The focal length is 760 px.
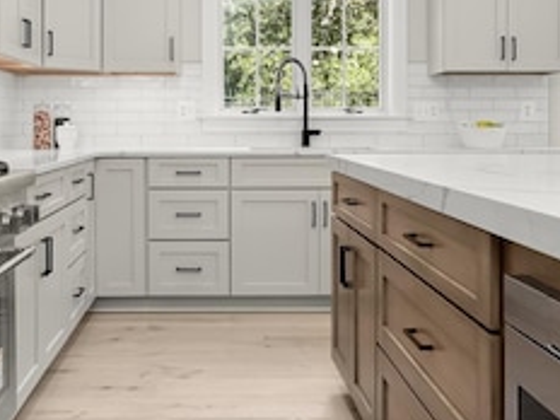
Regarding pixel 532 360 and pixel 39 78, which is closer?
pixel 532 360

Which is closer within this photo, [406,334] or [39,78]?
[406,334]

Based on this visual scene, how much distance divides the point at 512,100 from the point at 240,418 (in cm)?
305

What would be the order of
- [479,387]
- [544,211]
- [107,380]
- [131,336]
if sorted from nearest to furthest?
[544,211] < [479,387] < [107,380] < [131,336]

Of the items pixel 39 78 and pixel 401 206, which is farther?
pixel 39 78

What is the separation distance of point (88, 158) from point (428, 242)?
243 centimetres

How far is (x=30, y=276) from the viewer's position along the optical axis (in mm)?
2684

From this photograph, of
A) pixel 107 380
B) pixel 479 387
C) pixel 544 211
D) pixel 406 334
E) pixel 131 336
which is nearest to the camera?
pixel 544 211

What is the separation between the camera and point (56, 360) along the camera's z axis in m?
3.33

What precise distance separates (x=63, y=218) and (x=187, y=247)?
1.05 metres

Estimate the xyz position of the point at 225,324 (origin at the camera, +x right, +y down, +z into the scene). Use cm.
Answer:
(-29, 57, 402)

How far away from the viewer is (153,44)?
435 cm

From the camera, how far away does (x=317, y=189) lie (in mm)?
4242

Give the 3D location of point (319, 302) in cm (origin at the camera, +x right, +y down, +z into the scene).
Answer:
(21, 50, 437)

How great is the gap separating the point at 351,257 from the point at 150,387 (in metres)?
1.00

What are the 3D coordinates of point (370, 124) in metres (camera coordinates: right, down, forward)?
(0.56, -0.56, 4.85)

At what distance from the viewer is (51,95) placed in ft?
15.0

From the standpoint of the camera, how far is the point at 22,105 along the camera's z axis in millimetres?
4539

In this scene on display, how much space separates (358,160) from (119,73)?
245 cm

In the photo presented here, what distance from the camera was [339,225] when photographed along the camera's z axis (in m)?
2.82

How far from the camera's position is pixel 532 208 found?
1.09 meters

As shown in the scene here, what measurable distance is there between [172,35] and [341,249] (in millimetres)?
2132

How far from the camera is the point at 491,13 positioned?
4536 mm
